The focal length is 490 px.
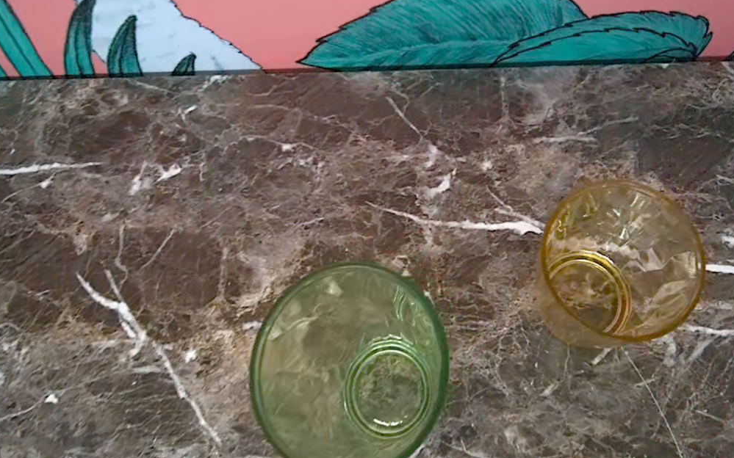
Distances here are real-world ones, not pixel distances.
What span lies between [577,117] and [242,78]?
28.0 cm

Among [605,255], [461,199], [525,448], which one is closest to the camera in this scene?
[525,448]

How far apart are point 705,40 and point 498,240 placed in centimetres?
23.4

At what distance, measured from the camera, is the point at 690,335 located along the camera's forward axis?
30.9 cm

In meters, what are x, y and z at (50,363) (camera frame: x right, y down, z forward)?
(-0.226, 0.092, 0.382)

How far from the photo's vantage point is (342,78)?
42.4 centimetres

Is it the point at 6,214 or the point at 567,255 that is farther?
the point at 6,214

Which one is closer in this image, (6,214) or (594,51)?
(594,51)

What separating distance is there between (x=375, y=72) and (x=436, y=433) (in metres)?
0.272

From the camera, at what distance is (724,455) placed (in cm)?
28.2

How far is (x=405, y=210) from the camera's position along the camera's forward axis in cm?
37.5

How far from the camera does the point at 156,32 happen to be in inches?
17.15

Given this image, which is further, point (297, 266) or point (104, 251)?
point (104, 251)

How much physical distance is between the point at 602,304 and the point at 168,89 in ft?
1.272

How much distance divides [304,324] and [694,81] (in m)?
0.354

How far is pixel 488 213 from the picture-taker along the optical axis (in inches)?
14.28

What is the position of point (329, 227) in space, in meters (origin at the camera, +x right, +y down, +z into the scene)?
(-0.026, 0.000, 0.381)

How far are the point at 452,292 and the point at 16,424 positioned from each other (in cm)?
31.8

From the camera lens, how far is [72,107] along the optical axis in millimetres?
460

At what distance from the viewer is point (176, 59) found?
0.460 m

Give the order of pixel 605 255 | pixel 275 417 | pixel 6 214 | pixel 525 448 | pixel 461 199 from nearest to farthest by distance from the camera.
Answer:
pixel 275 417 < pixel 525 448 < pixel 605 255 < pixel 461 199 < pixel 6 214

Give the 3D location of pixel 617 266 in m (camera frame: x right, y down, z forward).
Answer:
(0.176, 0.025, 0.328)

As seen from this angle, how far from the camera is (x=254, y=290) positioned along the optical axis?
0.375m
